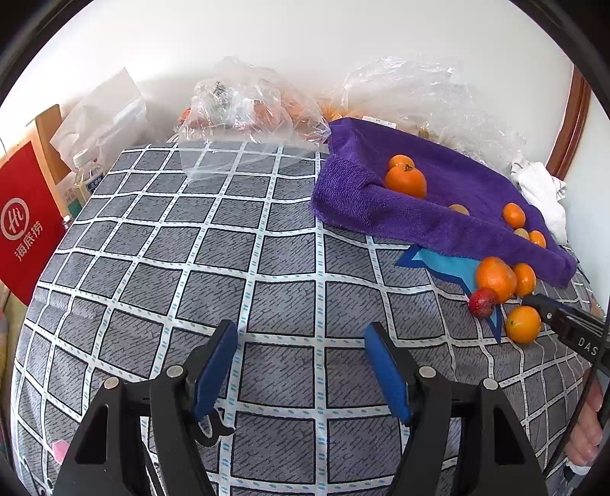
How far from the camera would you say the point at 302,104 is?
26.5 centimetres

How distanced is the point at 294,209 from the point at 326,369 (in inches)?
4.93

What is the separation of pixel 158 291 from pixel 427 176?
1.051 ft

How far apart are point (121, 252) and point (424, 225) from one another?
234mm

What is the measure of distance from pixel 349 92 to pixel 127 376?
453 mm

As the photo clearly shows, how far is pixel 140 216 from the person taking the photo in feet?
0.540

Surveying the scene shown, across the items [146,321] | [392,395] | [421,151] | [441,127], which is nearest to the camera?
[392,395]

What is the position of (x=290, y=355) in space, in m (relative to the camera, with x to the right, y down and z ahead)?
(-0.005, 0.046, 0.113)

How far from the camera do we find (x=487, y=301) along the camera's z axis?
0.420 ft

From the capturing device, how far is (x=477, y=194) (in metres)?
0.270

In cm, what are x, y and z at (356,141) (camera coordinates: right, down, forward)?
(5.8, -12.8, 21.6)

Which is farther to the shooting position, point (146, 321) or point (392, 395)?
point (146, 321)

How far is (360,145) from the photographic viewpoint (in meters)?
0.218

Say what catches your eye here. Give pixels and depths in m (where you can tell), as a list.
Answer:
- tray (381, 214): 0.161 m
- red paper bag (23, 221)
- grey grid-pattern cloth (229, 248): 0.153 m
- bottle (90, 172)

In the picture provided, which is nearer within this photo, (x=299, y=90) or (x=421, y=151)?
(x=421, y=151)

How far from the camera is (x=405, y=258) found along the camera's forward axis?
0.542 feet

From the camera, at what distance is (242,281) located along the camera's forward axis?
13.8 centimetres

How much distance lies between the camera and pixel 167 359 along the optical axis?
10.0 centimetres
